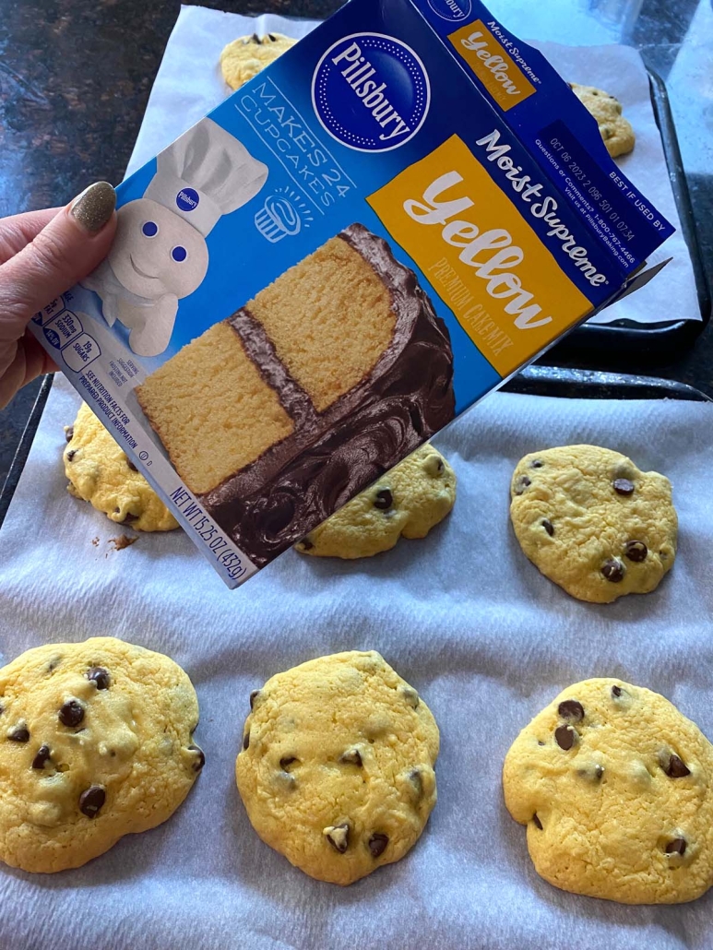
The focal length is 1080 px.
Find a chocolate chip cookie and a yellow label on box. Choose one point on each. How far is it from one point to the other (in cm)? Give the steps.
Chocolate chip cookie: at (338, 765), depth ≈ 36.5 cm
Yellow label on box: at (479, 255), depth ≈ 29.9 cm
Gap in the image plane ≈ 16.4 cm
Depth gap = 36.5 - 29.9 = 6.6 cm
Distance = √(gap in the image plane² + depth gap²) = √(16.4² + 6.6²) = 17.7 cm
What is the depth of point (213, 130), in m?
0.31
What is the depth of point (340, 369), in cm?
31.5
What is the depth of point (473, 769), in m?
0.38
